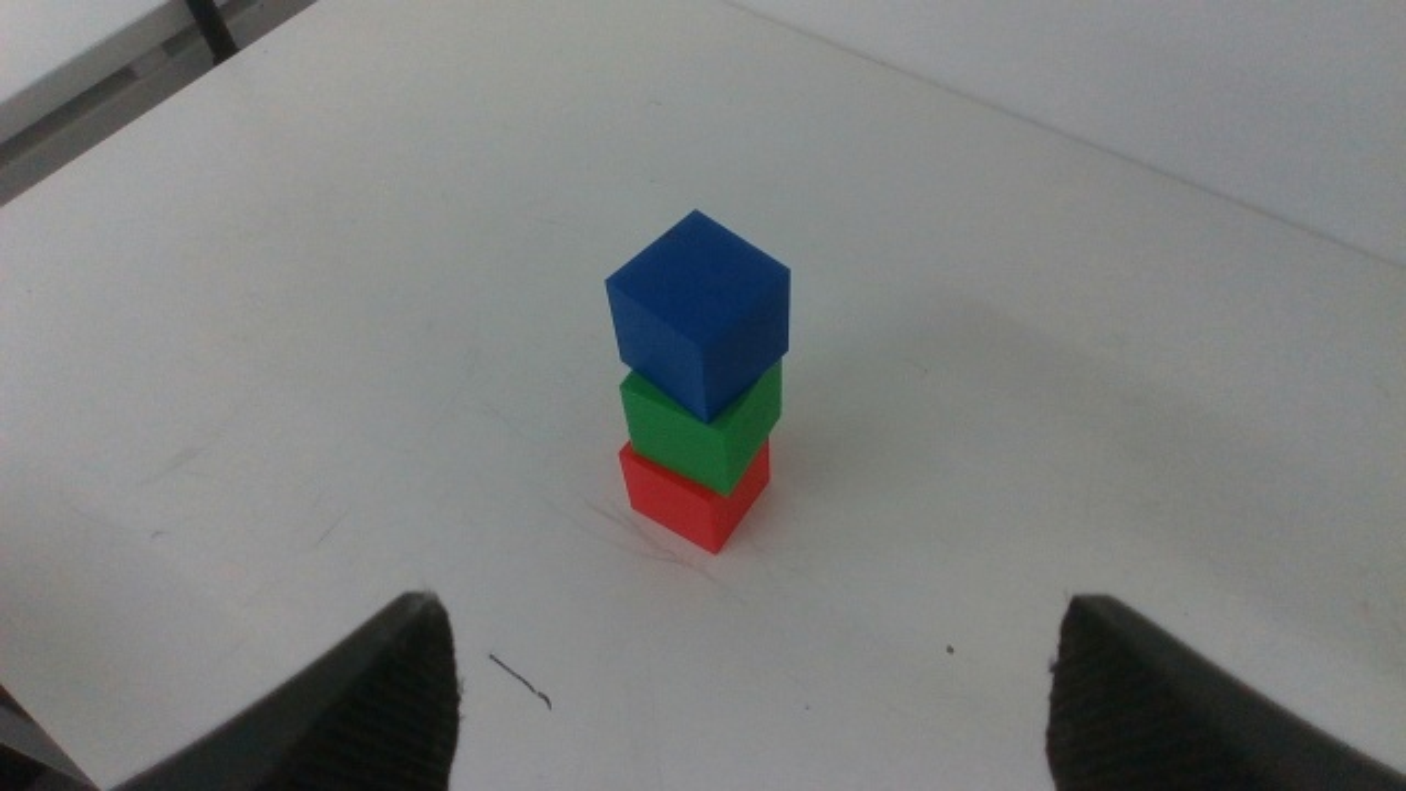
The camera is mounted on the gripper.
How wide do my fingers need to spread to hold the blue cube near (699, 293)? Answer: roughly 7.1cm
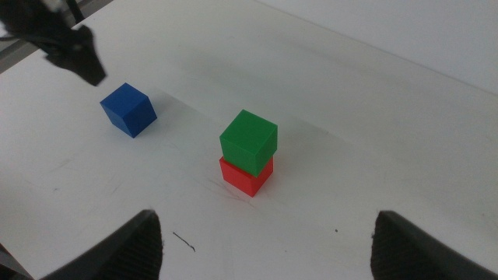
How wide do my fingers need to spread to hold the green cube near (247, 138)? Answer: roughly 6.8cm
